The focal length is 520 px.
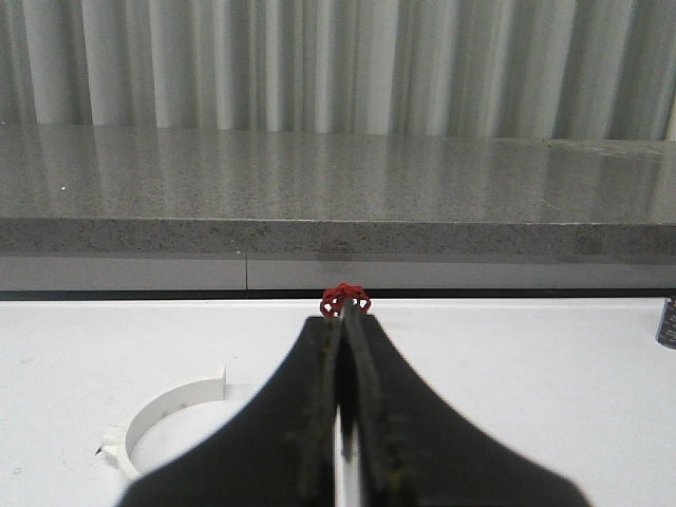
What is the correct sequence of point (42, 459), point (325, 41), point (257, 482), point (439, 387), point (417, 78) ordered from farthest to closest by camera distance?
point (417, 78) → point (325, 41) → point (439, 387) → point (42, 459) → point (257, 482)

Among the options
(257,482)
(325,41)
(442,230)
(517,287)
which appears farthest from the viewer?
(325,41)

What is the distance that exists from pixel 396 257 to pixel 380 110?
54.6cm

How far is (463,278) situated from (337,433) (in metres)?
0.545

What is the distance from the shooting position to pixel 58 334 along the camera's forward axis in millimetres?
524

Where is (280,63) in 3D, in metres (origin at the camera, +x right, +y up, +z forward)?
(-0.114, 0.324, 1.012)

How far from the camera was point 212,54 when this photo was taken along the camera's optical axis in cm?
100.9

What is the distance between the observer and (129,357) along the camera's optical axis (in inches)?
19.19

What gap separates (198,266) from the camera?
23.34 inches

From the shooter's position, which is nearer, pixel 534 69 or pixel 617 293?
pixel 617 293

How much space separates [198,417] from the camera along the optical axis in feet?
1.348

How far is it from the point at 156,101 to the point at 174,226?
0.577 m

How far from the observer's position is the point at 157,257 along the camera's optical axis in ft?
1.919

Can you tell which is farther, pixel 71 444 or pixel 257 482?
pixel 71 444

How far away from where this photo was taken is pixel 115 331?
1.742 feet

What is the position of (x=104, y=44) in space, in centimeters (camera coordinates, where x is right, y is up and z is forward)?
(-45.7, 36.0, 101.5)

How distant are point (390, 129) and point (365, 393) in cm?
102.6

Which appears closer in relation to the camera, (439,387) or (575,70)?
(439,387)

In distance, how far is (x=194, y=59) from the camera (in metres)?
1.027

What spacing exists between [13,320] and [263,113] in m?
0.639

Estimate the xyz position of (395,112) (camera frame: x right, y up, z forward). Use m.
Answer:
(0.118, 0.244, 1.078)

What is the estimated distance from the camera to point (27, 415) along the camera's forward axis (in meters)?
0.410

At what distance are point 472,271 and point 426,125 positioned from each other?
1.840 feet
